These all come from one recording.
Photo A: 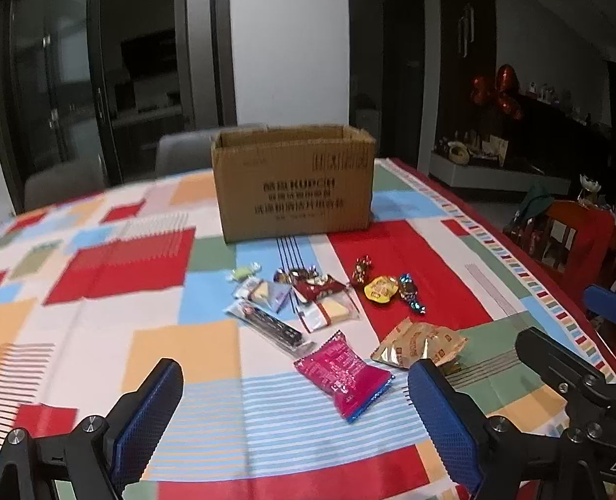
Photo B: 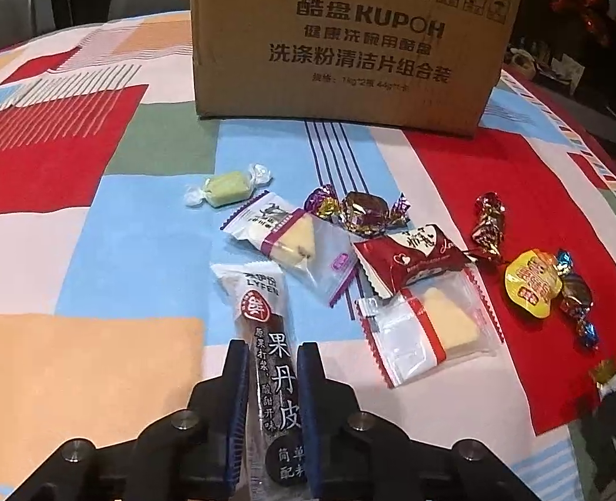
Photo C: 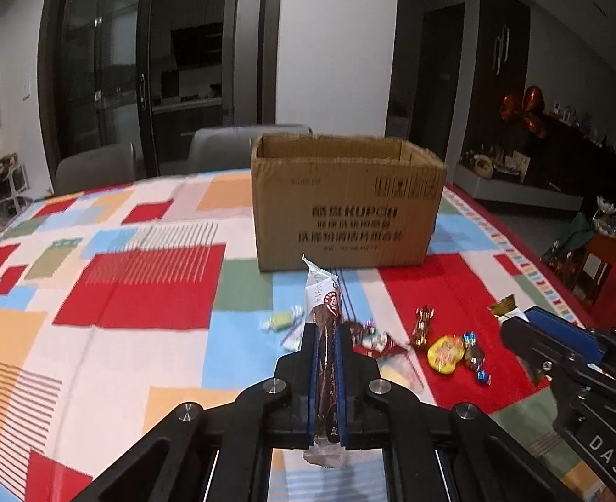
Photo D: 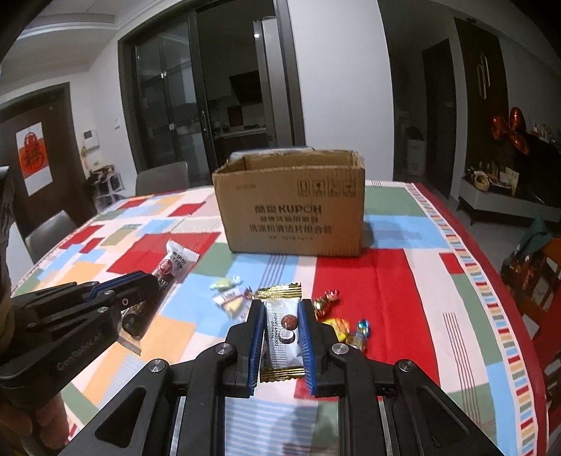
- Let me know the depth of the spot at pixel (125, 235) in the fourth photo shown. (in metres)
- 0.565 m, roughly.
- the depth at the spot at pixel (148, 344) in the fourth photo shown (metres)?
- 0.237 m from the camera.
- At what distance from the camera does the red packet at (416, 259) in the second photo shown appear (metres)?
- It's roughly 0.159 m from the lens.
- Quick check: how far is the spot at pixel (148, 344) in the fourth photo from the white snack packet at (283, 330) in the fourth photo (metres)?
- The distance is about 0.247 m.
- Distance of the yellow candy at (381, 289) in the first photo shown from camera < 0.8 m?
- Yes
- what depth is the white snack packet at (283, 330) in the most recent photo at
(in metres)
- Roughly 0.107 m from the viewpoint.
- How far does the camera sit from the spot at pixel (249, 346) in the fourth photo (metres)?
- About 0.078 m from the camera.
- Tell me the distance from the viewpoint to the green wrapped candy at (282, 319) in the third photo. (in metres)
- Roughly 0.296 m from the viewpoint.
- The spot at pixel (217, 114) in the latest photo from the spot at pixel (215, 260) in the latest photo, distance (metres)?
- That's roughly 4.006 m.
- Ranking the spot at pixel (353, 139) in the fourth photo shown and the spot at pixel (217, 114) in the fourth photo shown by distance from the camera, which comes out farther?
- My answer is the spot at pixel (217, 114) in the fourth photo shown.
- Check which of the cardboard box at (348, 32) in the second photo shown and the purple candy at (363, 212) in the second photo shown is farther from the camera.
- Farther: the cardboard box
